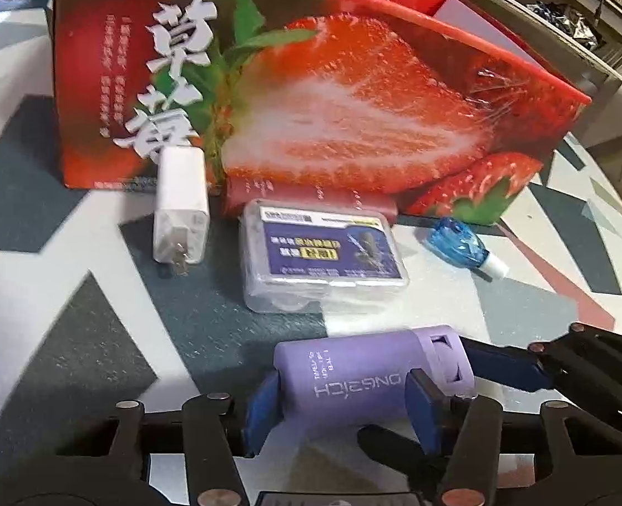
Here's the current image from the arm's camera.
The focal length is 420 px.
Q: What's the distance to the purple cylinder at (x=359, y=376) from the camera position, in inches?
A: approximately 6.1 inches
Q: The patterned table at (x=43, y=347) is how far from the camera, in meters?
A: approximately 0.146 meters
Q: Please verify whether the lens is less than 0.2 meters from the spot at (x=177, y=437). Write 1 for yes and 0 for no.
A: 1
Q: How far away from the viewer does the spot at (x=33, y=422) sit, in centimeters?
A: approximately 12.6 centimeters
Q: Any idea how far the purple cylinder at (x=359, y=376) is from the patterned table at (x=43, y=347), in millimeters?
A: approximately 134 millimeters
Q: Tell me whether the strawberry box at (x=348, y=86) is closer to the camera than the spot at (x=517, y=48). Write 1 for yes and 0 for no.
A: 1
